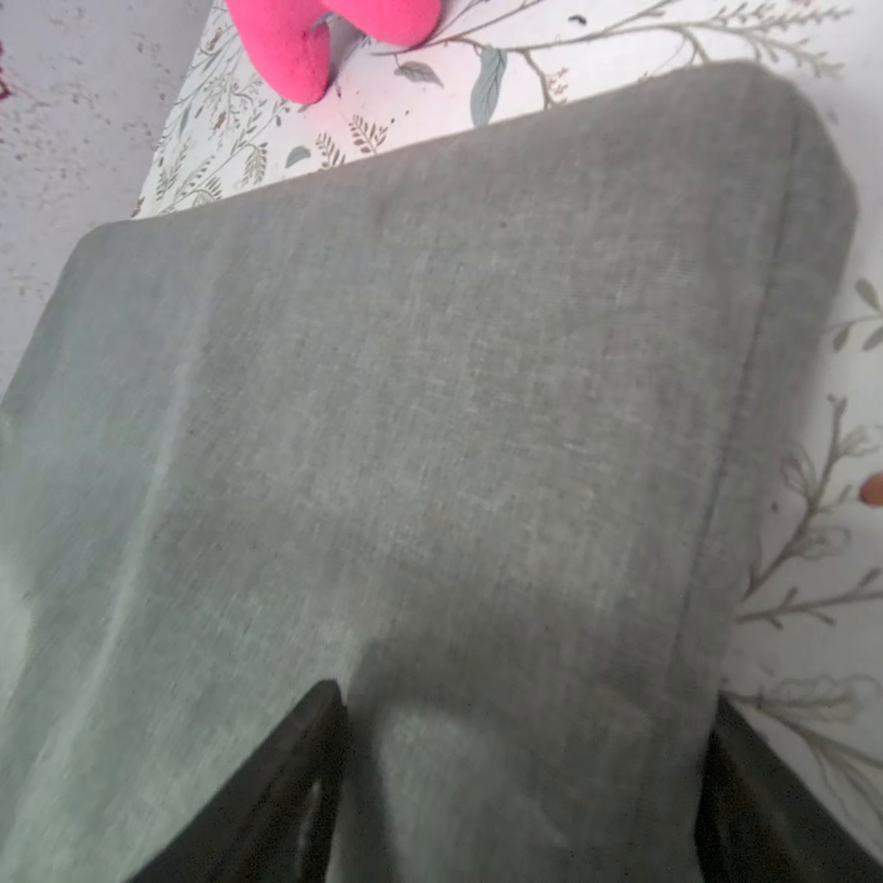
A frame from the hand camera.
[request] Can you tell me how I should move the hand, sideways, vertically and forward or back, to get to the pink mouse in mm? Reply in plain English.
[reply] 105mm to the left, 140mm up and 206mm forward in the hand's frame.
